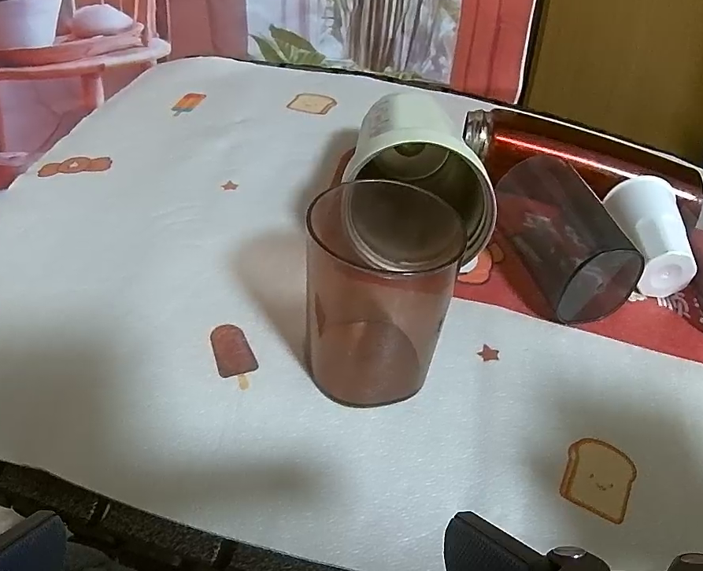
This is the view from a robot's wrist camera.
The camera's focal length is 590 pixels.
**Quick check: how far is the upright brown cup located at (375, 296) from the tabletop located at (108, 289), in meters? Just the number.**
0.179

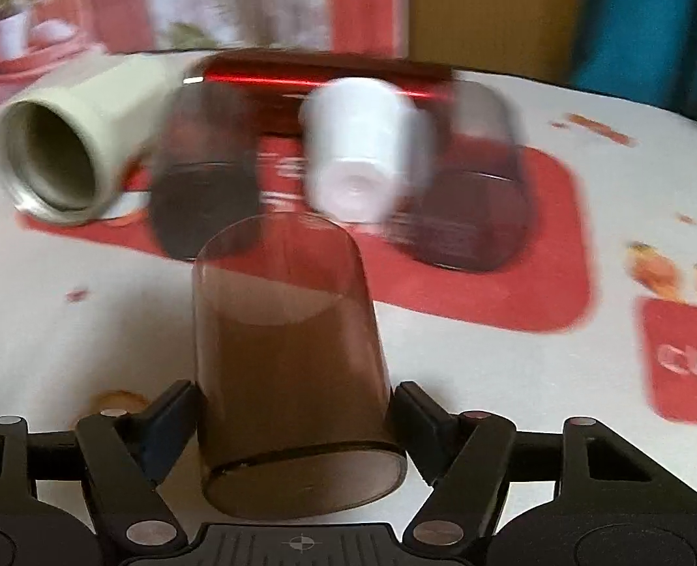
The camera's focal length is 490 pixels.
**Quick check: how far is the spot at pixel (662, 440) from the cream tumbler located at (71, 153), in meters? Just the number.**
0.377

